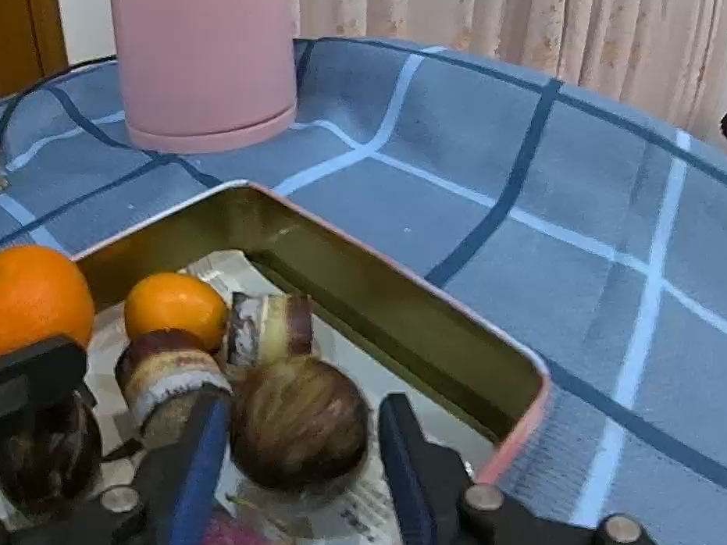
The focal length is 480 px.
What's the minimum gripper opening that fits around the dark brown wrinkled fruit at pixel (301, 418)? 3.3 cm
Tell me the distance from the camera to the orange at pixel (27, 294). 11.2 cm
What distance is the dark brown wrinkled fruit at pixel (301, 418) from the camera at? 10.9 cm
